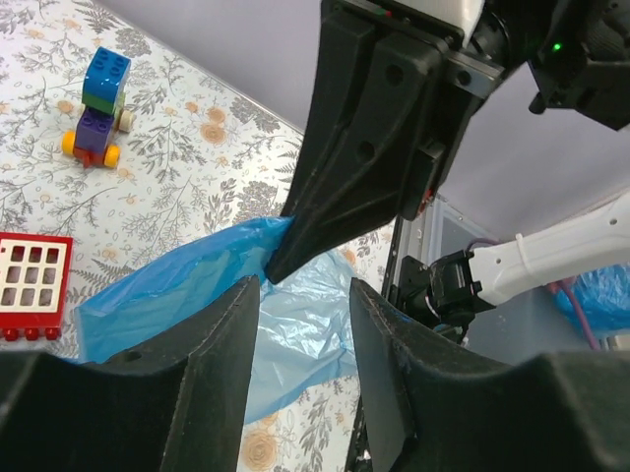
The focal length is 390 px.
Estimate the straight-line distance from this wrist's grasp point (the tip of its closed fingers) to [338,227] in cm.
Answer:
5.9

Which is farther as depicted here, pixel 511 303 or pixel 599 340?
pixel 599 340

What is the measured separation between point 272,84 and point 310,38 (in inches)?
4.25

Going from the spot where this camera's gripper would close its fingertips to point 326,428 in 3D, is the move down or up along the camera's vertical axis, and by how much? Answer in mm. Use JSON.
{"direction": "down", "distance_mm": 210}

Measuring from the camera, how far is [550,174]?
68.9cm

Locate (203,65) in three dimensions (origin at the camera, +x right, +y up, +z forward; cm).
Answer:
(-18.7, 31.3, 68.8)

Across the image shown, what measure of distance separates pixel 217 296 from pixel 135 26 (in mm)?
641

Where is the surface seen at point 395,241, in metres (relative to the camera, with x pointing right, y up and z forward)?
(0.154, -0.003, 0.677)

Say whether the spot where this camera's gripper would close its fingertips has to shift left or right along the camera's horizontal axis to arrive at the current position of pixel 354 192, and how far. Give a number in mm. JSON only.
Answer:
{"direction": "right", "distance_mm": 24}

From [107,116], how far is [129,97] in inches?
5.39

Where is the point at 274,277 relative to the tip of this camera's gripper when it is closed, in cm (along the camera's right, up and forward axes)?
(-1.5, -0.1, 4.4)

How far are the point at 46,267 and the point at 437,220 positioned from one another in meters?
0.646

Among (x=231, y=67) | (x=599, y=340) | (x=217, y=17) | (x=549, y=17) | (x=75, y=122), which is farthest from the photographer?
(x=599, y=340)

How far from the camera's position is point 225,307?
106 millimetres

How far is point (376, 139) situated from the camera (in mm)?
159

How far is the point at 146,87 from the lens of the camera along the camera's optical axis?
1.897 ft

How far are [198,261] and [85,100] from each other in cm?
34.7

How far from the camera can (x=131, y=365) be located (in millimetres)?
68

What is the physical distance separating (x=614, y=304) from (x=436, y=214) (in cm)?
35.9

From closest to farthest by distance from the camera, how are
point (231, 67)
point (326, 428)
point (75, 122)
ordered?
1. point (326, 428)
2. point (75, 122)
3. point (231, 67)

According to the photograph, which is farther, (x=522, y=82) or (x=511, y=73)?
(x=522, y=82)

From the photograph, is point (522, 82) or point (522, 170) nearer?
point (522, 82)

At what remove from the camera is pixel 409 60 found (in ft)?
0.446

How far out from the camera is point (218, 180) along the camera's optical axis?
0.560m

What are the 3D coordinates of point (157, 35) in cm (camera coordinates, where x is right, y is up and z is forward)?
(-26.1, 35.6, 66.8)

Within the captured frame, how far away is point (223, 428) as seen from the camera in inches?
3.52

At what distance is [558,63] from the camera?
8.15 inches
